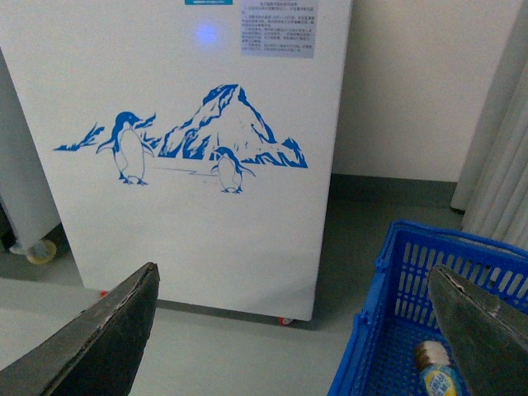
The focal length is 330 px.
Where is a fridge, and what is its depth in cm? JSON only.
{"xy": [182, 117], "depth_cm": 51.4}
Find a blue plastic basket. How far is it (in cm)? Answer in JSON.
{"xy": [397, 319], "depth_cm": 67.9}
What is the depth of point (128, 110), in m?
0.522
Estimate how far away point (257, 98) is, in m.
0.483
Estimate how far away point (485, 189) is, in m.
0.900
